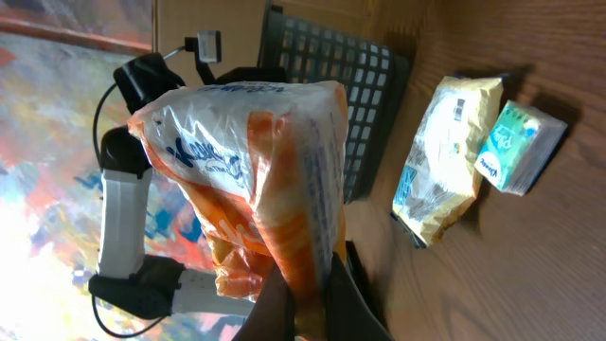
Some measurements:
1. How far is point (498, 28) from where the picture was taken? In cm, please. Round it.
The depth is 35 cm.
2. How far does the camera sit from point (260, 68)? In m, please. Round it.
Point (260, 68) sits about 0.49 m away.
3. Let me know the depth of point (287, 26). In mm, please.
Approximately 513 mm.
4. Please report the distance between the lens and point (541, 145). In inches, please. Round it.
10 in, roughly.
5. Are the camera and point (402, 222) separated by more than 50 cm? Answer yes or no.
No
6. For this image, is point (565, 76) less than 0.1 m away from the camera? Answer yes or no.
No
